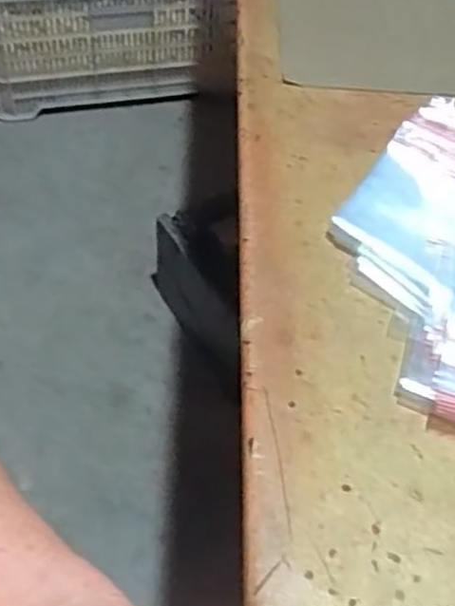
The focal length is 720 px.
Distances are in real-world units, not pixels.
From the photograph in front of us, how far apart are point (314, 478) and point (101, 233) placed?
3.797 ft

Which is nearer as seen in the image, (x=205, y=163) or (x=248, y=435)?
(x=248, y=435)

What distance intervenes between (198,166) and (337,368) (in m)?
1.515

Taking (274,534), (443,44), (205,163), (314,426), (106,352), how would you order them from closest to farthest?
(274,534), (314,426), (443,44), (106,352), (205,163)

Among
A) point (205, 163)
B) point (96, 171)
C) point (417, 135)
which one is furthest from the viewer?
point (205, 163)

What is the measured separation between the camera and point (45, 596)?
23.0 cm

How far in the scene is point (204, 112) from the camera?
179.2cm

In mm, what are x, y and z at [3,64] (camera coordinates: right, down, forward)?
(-457, -486, 1442)

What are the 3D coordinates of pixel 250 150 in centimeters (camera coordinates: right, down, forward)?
(1.5, -9.7, 45.4)

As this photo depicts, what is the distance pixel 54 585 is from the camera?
233 millimetres

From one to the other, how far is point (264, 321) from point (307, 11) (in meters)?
0.342

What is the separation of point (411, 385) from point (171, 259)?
860mm

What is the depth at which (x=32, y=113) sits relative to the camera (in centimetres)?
158.7

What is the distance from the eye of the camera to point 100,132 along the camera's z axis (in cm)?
157.6

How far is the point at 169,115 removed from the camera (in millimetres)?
1623

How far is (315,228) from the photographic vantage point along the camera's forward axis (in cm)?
41.0

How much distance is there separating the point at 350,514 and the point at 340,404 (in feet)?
0.171

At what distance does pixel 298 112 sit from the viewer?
1.574ft

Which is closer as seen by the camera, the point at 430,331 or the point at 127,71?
the point at 430,331

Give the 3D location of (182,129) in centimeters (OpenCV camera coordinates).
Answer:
(-10.3, -39.7, 163.1)

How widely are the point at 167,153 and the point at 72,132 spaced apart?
21.8 centimetres

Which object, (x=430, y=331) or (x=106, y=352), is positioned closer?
(x=430, y=331)

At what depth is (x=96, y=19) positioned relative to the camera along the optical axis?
1.477 m
